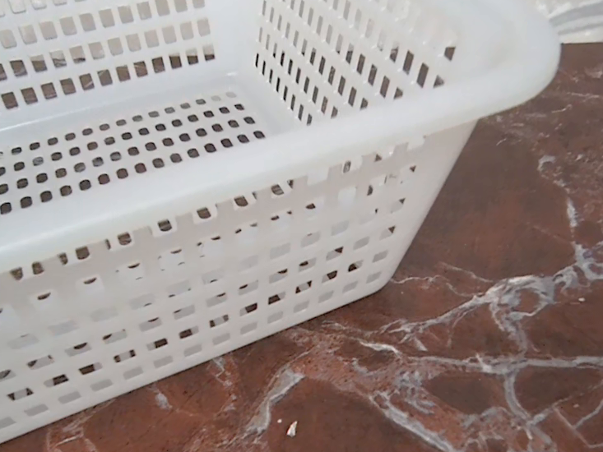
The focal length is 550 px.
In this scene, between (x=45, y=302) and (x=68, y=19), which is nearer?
(x=45, y=302)

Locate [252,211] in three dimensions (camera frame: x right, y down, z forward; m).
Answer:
(-0.013, -0.003, 0.153)

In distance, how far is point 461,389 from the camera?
0.20 meters

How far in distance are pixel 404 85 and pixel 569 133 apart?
148mm

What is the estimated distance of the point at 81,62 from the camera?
0.33 meters

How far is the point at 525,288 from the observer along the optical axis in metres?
0.24

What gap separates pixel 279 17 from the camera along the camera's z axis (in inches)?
12.60

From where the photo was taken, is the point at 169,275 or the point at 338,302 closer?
the point at 169,275

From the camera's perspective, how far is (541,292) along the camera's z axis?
235 mm

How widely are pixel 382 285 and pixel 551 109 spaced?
0.18 meters

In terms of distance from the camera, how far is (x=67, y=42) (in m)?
0.33

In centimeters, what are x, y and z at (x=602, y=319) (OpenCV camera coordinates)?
(12.6, 3.7, 22.4)

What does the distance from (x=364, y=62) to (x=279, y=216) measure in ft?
0.37

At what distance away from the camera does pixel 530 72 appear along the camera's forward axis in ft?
0.50

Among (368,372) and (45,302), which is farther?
(368,372)

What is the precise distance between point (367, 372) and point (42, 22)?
248mm

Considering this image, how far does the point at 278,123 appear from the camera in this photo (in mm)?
326

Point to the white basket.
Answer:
(65, 260)
